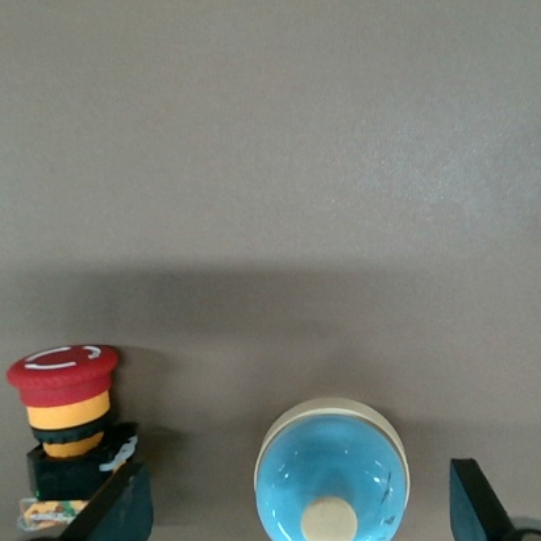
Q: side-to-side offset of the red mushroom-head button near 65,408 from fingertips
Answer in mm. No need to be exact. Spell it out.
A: left by eighty-seven millimetres
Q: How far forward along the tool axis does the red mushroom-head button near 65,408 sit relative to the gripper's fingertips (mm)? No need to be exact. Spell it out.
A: twenty-four millimetres
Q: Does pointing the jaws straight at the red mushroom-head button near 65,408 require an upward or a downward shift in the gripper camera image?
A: up
